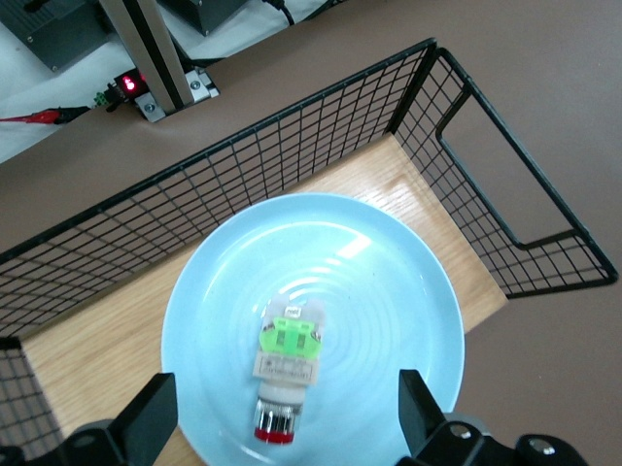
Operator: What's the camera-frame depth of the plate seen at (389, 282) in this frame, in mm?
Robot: About 259 mm.
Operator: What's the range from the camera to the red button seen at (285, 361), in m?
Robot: About 0.211 m.
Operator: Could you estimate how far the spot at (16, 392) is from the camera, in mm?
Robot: About 257 mm.
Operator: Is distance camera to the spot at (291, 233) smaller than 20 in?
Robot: Yep.
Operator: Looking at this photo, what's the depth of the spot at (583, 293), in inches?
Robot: About 17.7 in.
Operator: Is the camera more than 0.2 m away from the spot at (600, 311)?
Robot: Yep.
